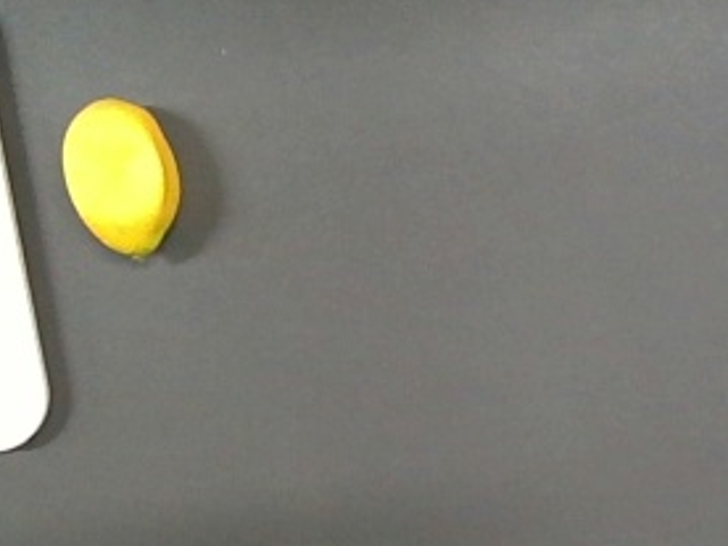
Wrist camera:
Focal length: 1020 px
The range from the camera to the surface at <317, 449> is 61.6 cm.
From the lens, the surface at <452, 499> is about 60.7 cm away.
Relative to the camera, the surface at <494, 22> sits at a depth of 58.2 cm.
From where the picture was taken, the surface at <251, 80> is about 60.5 cm away.
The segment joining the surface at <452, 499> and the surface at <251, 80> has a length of 27.0 cm.
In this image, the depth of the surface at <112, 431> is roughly 63.4 cm.
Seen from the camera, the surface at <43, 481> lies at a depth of 64.2 cm.
